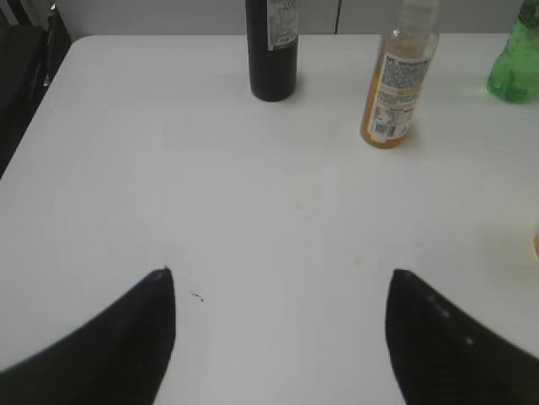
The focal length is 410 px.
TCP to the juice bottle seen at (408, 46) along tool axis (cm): 28.6
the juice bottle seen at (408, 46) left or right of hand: right
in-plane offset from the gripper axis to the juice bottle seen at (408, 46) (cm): right 11.6 / up 6.1
